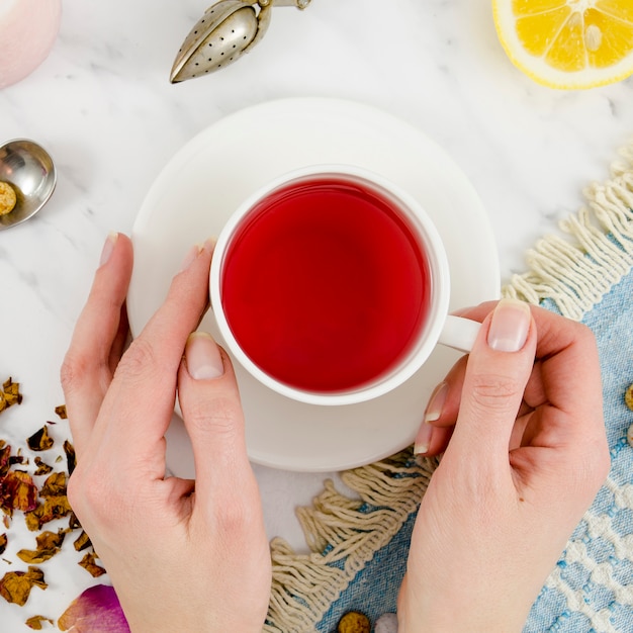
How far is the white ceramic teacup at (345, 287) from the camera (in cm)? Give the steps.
Edge pixels: (220, 335), (440, 237)
Physical span ≈ 10.3 cm
Apparent span = √((440 − 220)² + (335 − 237)²) = 241 px
Focal length ≈ 1290 px
Distance from the camera = focal length × physical span / apparent span = 1290 × 10.3 / 241 = 55.1 cm
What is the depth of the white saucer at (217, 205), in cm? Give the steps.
Edge pixels: (312, 97), (312, 473)
Physical span ≈ 16.7 cm
Apparent span = 473 − 97 = 376 px
Distance from the camera = focal length × physical span / apparent span = 1290 × 16.7 / 376 = 57.3 cm
